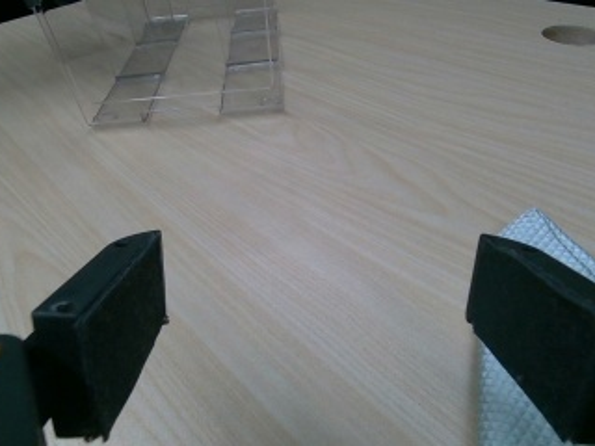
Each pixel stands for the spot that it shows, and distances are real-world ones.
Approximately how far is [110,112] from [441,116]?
0.809ft

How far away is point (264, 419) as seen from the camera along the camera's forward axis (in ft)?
0.462

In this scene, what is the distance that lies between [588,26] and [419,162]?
0.904ft

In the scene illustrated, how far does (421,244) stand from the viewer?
0.197 m

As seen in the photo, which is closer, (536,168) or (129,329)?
(129,329)

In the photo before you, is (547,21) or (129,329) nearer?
(129,329)

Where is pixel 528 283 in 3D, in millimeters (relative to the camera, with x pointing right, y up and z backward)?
(45, -12, -80)

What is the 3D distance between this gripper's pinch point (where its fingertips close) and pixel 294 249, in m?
0.085

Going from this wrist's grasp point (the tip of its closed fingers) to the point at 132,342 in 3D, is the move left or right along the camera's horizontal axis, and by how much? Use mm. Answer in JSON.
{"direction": "left", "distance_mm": 36}

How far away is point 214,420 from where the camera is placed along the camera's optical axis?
14.1cm

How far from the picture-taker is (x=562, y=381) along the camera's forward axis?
0.072 meters

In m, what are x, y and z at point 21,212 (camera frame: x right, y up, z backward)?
(-0.161, 0.006, -0.226)

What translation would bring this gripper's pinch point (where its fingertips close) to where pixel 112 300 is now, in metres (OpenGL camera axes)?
(-0.036, -0.007, 0.043)

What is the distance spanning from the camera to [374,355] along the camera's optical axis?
157 millimetres

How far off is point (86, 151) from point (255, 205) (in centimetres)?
13.6

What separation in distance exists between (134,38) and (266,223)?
0.336m

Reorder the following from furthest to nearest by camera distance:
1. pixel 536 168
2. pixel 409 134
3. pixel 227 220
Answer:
1. pixel 409 134
2. pixel 536 168
3. pixel 227 220

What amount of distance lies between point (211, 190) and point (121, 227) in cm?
5.3

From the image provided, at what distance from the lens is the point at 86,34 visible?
447mm

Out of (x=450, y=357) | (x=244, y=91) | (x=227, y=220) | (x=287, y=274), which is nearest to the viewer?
(x=450, y=357)

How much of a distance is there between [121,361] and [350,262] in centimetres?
13.0

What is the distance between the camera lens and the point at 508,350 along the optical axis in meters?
0.086

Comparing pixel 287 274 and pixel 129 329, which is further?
pixel 287 274

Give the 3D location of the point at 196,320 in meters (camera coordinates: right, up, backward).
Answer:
(-0.043, -0.042, -0.170)

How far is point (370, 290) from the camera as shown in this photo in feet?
0.586

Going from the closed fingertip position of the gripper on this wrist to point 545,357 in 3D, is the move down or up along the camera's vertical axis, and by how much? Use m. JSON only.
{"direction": "down", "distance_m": 0.018}

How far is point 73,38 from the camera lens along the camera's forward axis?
1.440ft
